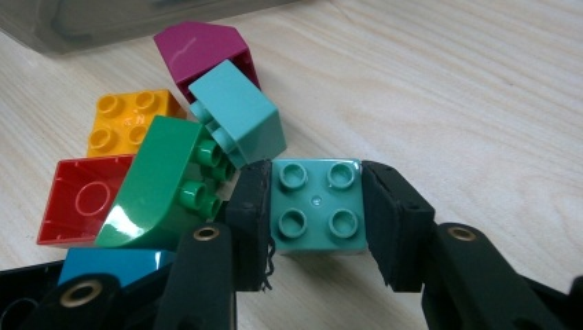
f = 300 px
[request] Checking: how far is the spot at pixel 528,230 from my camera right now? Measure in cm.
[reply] 11.1
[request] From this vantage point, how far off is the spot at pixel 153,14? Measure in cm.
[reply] 15.0
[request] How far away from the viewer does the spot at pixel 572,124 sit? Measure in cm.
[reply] 12.5
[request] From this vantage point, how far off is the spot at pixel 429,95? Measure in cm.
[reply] 13.6
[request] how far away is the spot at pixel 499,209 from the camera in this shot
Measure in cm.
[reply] 11.4
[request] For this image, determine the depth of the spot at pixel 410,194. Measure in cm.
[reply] 7.5
